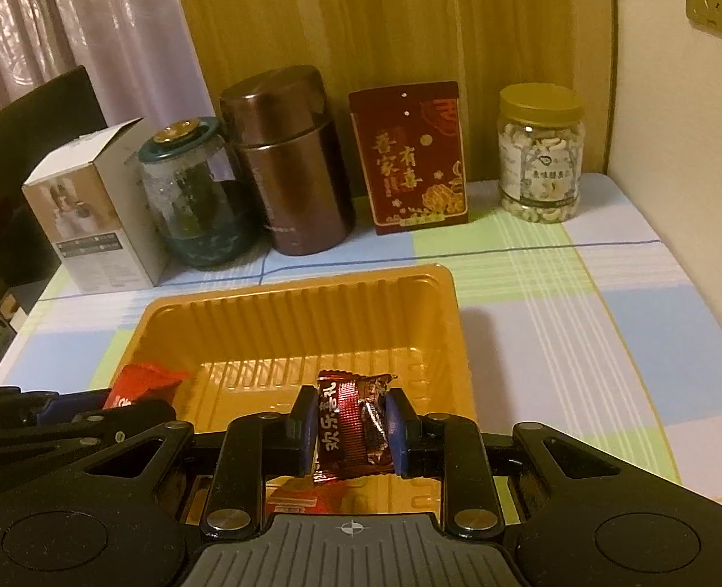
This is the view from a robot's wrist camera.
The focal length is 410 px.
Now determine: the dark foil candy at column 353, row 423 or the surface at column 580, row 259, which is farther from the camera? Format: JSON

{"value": "surface at column 580, row 259"}

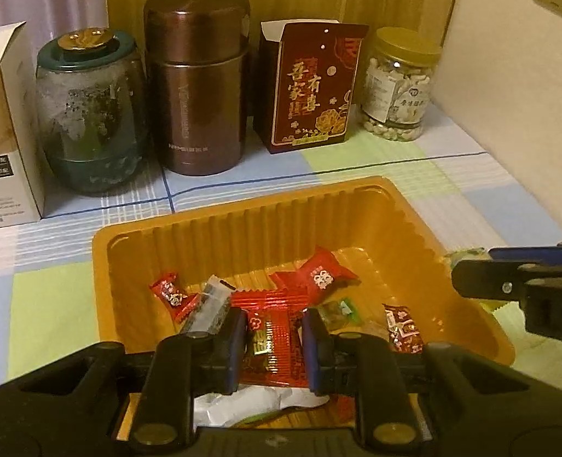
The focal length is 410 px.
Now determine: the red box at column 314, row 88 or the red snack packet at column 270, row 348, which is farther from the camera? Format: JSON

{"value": "red box"}

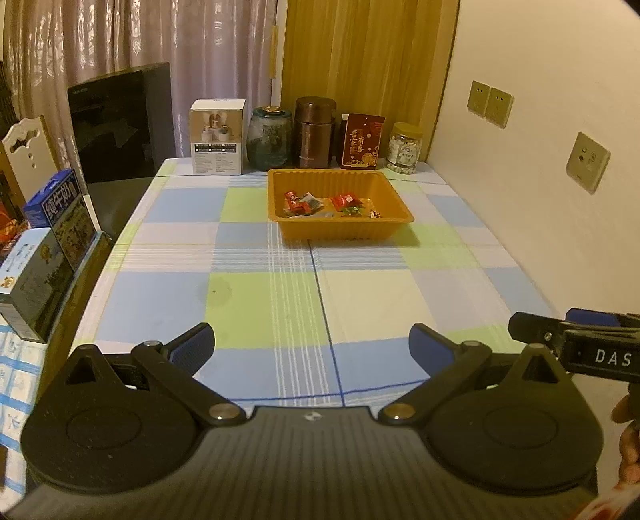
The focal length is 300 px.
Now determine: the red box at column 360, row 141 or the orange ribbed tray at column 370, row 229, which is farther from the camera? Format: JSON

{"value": "red box"}

